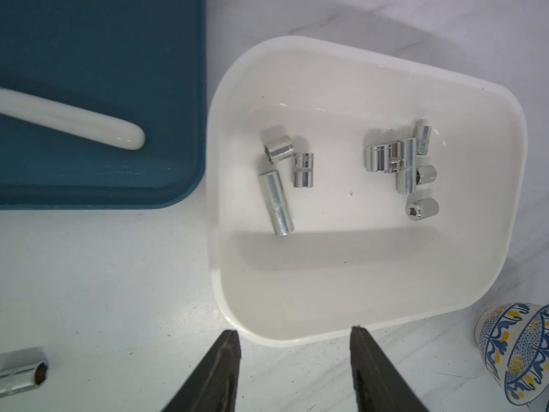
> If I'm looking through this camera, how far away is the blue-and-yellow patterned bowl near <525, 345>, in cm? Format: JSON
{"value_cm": 28.3}
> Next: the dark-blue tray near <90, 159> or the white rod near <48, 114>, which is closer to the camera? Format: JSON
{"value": "white rod"}
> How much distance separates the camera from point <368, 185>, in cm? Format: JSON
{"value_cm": 20.9}
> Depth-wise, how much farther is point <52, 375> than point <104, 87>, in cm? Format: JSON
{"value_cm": 2.3}
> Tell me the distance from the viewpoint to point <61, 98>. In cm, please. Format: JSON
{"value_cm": 14.3}
